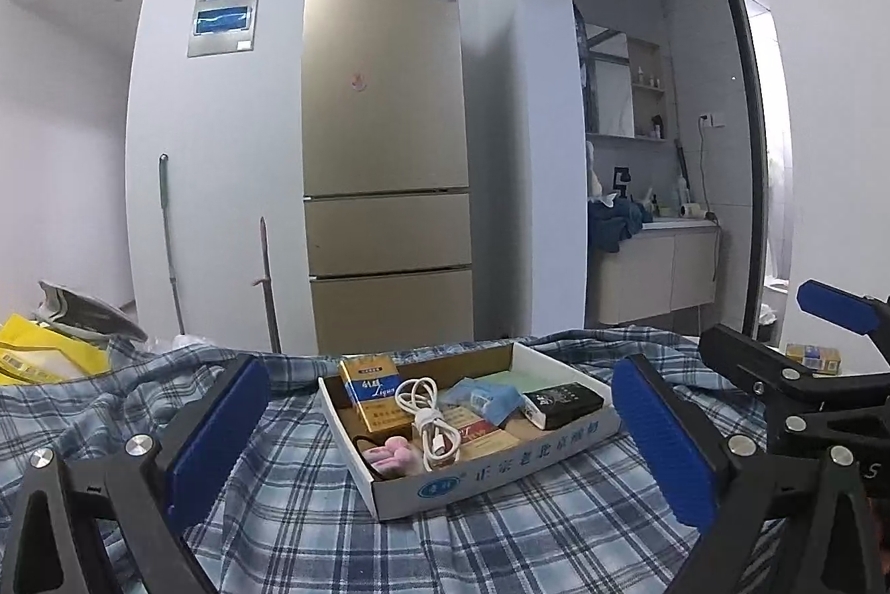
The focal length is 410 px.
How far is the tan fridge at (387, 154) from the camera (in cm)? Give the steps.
True span ≈ 51.4 cm
Opposite edges: (303, 159), (466, 151)
Span in the image = √((466 - 303)² + (159 - 151)²) = 163 px
Distance from the camera = focal length × true span / span in the image = 410 × 51.4 / 163 = 129.3 cm
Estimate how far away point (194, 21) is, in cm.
146.0
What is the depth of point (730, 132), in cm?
171.7
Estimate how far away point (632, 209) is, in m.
1.507
